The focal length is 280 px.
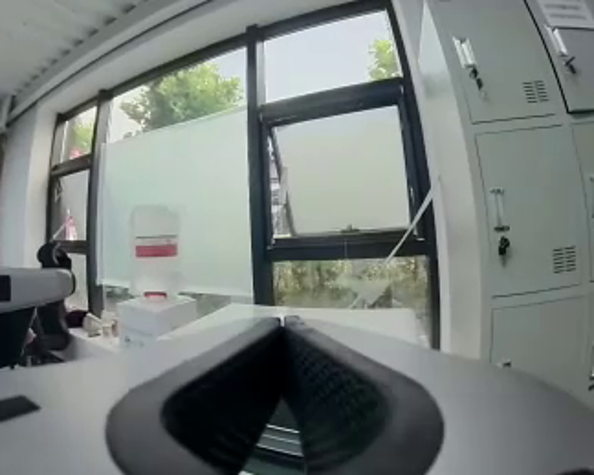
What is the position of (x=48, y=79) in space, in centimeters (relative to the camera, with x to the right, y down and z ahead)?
(-254.1, -148.7, 190.3)

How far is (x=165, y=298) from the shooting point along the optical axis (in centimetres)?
128.4

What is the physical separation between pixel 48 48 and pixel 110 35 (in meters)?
0.893

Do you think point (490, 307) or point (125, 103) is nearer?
point (490, 307)

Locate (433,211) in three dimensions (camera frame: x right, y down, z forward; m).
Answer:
(0.662, -0.108, 1.277)

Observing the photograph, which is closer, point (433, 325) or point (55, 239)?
point (433, 325)

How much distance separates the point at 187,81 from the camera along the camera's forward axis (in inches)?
72.81

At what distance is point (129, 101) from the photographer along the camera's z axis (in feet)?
6.805

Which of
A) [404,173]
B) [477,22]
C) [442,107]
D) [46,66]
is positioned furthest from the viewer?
[46,66]

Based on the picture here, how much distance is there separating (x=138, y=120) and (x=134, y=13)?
0.890 meters

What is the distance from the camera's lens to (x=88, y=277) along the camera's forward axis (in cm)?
219.4

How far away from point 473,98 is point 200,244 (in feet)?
5.605

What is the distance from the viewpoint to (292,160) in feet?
5.543

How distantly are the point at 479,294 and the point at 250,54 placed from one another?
182.4cm

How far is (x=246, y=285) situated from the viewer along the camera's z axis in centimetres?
172.9

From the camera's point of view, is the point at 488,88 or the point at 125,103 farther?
the point at 125,103

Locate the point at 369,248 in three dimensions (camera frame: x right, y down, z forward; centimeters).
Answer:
(36.8, 6.1, 140.7)

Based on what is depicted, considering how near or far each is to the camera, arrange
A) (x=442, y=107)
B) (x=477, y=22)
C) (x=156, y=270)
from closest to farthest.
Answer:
1. (x=477, y=22)
2. (x=442, y=107)
3. (x=156, y=270)

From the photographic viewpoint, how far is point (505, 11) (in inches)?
21.49

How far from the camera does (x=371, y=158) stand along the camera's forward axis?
153.7 centimetres

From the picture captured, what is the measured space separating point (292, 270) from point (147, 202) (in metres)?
1.274

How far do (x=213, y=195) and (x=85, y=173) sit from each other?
5.458 ft

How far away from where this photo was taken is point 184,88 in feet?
6.110
